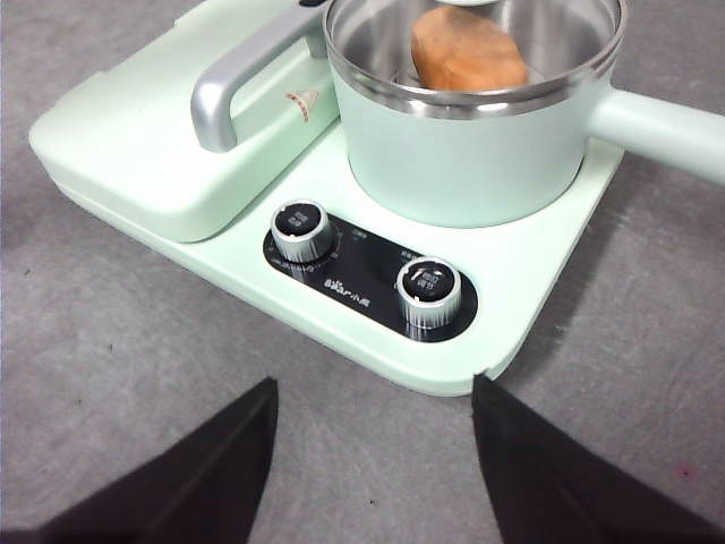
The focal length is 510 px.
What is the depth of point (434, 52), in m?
0.276
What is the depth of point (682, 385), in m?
0.291
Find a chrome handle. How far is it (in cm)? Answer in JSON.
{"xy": [215, 90], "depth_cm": 29.5}
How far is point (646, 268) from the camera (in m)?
0.340
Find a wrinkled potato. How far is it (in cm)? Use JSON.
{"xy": [461, 51], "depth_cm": 27.0}
